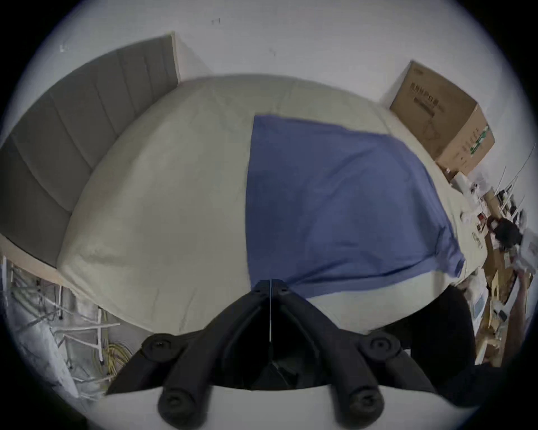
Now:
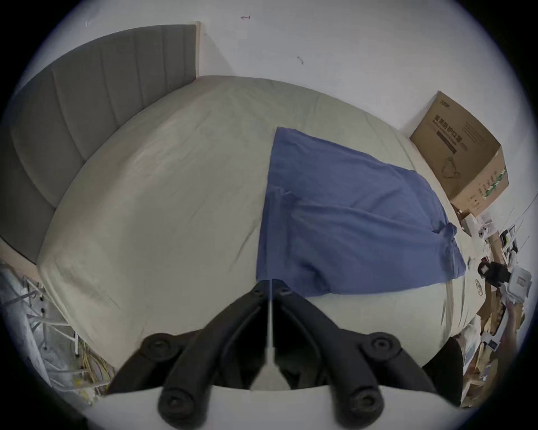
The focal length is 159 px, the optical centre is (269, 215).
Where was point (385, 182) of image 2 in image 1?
[358, 148]
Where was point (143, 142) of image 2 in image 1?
[144, 145]
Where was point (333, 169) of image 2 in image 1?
[306, 142]
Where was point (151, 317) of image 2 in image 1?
[169, 271]
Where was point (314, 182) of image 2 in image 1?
[289, 153]
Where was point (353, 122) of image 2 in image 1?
[328, 100]
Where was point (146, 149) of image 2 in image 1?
[148, 150]
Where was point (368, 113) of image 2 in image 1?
[345, 90]
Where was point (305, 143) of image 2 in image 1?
[280, 124]
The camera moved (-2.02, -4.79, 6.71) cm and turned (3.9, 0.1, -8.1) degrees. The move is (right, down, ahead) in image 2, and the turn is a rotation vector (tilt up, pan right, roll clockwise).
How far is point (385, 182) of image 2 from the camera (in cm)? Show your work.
Match in image 1: (358, 148)
Lens distortion: too large to triangulate
Depth: about 34.3 cm
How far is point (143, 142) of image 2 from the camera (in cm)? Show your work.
Match in image 1: (144, 145)
Lens distortion: too large to triangulate
Depth: about 28.0 cm
